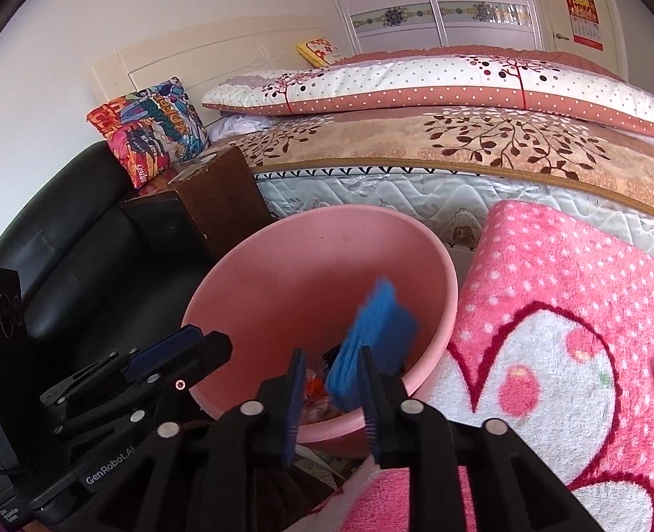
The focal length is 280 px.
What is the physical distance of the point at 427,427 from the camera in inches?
2.51

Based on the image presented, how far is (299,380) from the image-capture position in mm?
95

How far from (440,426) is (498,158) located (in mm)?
425

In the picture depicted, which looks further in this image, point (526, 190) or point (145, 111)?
point (145, 111)

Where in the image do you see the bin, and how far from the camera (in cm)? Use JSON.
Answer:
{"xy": [290, 287], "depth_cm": 31.8}

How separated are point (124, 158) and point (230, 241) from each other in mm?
523

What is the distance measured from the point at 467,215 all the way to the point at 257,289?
0.38 m

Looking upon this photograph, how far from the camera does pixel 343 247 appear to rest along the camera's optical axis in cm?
30.2

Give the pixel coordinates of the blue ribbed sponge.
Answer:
(376, 337)

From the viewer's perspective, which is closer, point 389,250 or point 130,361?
point 130,361

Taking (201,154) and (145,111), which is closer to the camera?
(145,111)

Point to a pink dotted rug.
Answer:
(584,341)

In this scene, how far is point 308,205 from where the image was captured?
0.63 metres

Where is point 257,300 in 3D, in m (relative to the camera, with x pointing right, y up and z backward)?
(-0.075, -0.037, -0.296)

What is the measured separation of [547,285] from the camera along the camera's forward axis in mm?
166

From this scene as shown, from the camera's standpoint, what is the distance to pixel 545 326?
146 millimetres

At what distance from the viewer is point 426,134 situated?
1.452ft

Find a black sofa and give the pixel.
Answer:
(65, 251)

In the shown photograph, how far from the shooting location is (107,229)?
2.226 ft

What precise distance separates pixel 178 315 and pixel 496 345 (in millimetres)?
560

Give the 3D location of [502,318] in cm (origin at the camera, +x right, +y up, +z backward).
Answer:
(11.9, -3.3, -16.0)
